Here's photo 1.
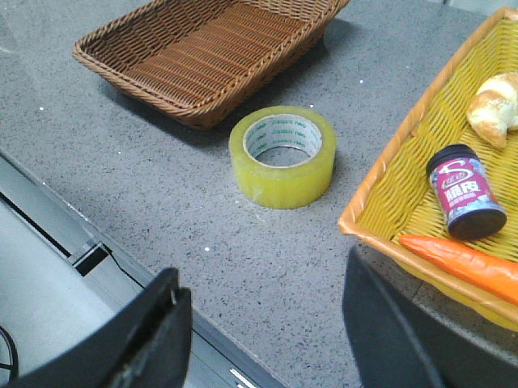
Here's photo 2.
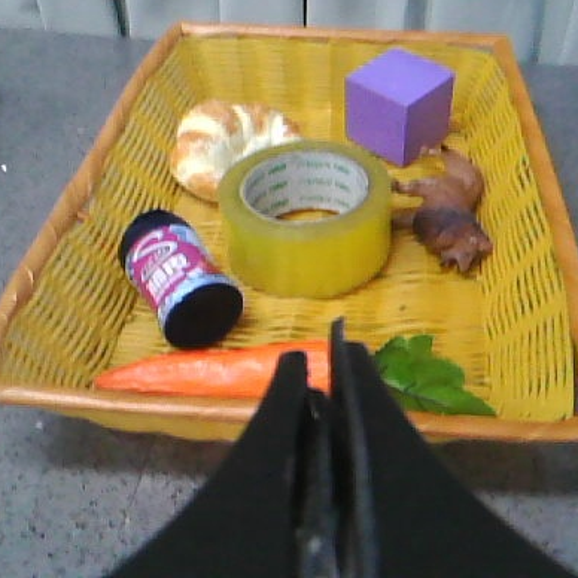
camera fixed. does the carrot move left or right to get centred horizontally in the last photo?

right

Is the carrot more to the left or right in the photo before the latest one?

right

